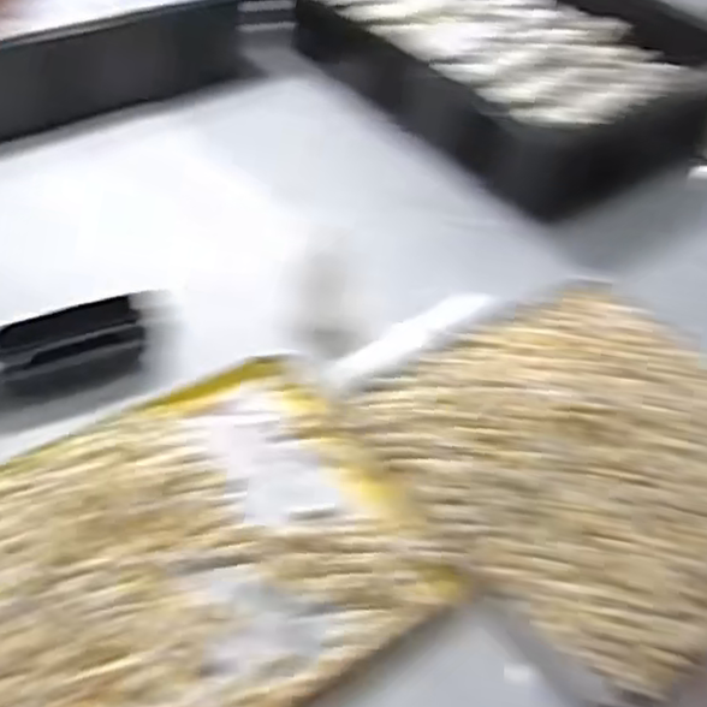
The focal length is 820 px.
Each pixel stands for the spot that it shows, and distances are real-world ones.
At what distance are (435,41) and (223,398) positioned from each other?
45.2 cm

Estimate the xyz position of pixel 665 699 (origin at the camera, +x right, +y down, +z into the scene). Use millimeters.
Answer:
(145, 159, 389)

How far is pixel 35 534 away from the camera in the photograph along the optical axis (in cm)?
42.6

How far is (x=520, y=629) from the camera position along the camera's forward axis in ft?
1.347

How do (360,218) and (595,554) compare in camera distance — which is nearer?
(595,554)

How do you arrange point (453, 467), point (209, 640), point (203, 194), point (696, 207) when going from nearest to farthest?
point (209, 640) → point (453, 467) → point (696, 207) → point (203, 194)

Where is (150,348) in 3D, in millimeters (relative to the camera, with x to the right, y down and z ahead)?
(-128, -5, 529)

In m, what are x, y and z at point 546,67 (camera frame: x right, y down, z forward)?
(0.181, -0.268, 0.746)

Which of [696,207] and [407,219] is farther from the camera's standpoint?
[407,219]

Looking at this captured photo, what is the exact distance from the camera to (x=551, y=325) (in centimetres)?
55.7

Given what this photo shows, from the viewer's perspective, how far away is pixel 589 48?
0.775 metres

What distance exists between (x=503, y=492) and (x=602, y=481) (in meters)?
0.062

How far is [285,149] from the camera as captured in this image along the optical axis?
84.2 cm

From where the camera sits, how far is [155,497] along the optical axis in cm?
44.1

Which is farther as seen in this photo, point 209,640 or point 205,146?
point 205,146

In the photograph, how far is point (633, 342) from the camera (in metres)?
0.542

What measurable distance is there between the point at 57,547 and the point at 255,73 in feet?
1.855

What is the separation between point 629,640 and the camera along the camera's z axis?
0.406 m

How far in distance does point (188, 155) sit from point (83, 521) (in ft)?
1.566

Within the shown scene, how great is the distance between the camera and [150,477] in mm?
442

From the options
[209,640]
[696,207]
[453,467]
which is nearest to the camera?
[209,640]

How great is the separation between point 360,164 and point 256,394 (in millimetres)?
395

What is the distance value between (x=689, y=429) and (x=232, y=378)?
0.923ft
